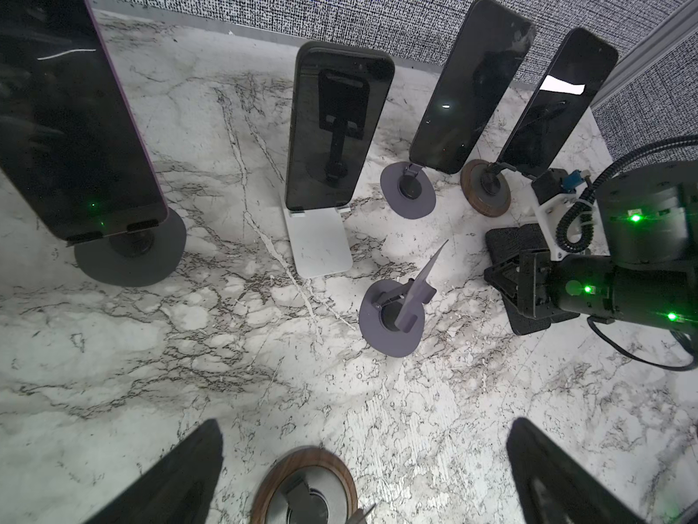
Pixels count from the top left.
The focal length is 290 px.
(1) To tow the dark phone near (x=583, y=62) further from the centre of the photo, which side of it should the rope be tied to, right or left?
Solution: right
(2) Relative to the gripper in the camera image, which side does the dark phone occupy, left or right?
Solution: right
